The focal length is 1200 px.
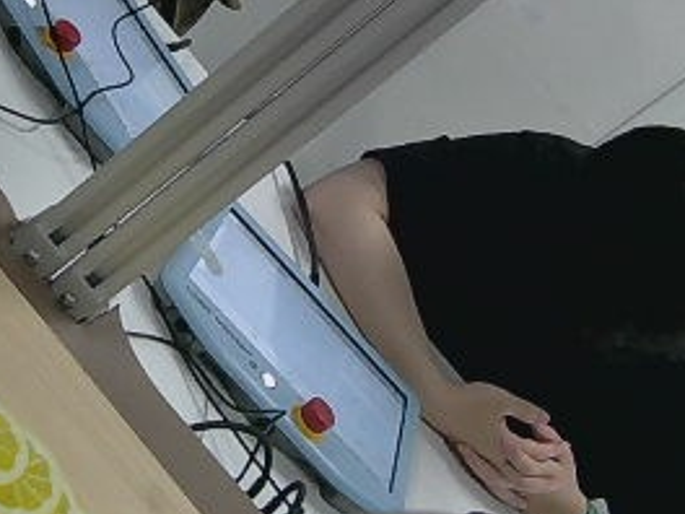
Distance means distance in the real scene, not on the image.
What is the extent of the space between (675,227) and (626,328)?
12.2cm

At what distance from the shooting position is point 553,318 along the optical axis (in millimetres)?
1332

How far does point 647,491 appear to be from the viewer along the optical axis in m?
1.420

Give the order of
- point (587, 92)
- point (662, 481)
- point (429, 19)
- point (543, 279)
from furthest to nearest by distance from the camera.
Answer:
point (587, 92) > point (662, 481) > point (543, 279) > point (429, 19)

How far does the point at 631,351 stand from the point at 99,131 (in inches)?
24.00

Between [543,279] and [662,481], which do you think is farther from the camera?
[662,481]

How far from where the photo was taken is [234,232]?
3.676 ft

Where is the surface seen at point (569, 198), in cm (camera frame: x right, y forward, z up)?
(24.5, 130.6, 6.4)

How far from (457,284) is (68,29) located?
1.720 feet

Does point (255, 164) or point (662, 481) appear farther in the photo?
point (662, 481)

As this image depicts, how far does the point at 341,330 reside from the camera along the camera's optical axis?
118.1 cm

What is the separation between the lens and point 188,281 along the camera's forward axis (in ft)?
3.290

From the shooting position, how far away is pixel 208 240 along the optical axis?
3.525 ft

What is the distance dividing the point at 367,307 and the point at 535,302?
0.193m

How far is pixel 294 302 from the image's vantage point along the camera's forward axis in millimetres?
1137

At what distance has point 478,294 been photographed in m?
1.336

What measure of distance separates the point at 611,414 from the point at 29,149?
2.452ft

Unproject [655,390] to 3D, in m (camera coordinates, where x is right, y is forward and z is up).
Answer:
(0.351, 1.381, -0.149)

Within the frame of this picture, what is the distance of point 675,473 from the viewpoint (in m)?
1.414

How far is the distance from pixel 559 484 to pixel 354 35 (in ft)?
2.565

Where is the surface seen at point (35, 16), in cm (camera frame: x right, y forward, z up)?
(-27.4, 105.0, 21.4)

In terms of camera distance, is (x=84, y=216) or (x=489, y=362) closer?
(x=84, y=216)

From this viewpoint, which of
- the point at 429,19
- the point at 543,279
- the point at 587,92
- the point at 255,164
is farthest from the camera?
the point at 587,92
